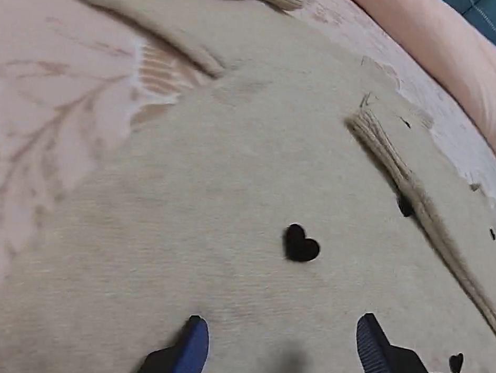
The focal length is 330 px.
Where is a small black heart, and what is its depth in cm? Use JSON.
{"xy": [300, 248], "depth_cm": 15.9}
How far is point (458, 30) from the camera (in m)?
0.651
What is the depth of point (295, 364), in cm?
13.6
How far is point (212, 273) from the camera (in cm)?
13.2
